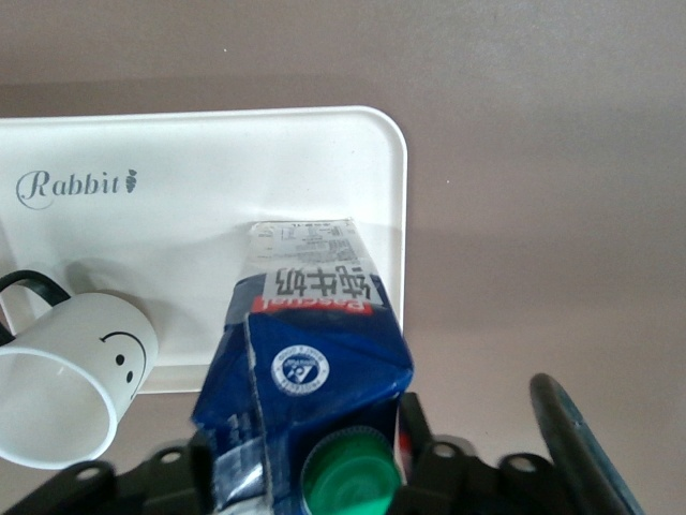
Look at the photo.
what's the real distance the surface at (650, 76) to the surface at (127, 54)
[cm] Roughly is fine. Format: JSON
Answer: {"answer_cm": 35}
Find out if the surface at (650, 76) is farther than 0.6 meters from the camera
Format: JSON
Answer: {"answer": false}
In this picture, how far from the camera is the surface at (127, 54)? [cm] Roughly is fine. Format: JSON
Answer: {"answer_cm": 26}
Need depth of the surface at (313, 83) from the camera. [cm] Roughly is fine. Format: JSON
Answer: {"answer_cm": 27}
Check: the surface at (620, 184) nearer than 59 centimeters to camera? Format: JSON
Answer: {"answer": true}
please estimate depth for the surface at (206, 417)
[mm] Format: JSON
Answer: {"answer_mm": 125}
